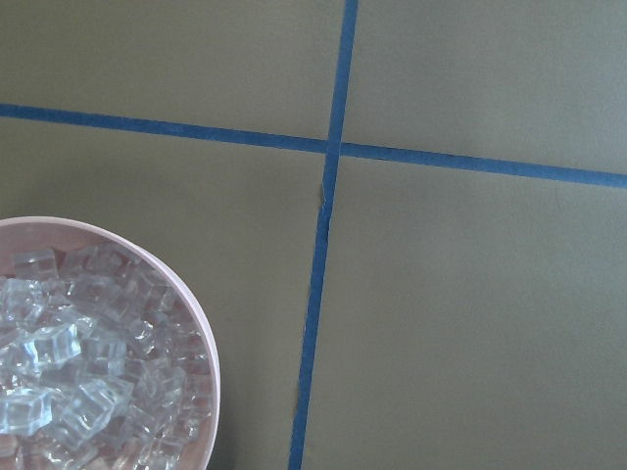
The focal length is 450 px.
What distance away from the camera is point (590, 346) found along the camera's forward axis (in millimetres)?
343

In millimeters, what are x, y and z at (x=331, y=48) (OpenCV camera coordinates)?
(13, -142, 348)

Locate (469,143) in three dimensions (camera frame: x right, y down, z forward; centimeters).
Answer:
(11.8, -6.9, 34.5)

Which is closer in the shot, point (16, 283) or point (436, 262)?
point (16, 283)

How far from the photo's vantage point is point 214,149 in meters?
0.347

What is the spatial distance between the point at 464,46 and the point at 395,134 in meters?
0.086

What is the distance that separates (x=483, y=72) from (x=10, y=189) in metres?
0.374

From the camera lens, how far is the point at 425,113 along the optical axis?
346 millimetres

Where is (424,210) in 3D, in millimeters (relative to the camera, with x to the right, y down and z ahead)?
(84, -18, 345)

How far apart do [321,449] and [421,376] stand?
0.308 ft

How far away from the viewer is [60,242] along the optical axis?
292 millimetres

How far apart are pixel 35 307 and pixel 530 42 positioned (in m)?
0.398

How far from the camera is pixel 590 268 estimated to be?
34.3cm

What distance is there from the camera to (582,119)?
345 mm

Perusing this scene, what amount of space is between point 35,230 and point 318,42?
0.775ft

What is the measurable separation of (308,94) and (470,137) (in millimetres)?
128

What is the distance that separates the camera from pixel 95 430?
0.290m

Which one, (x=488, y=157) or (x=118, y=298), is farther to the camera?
(x=488, y=157)

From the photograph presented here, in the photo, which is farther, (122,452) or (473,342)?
(473,342)

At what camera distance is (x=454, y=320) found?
13.54 inches

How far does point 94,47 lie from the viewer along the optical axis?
35.0 centimetres
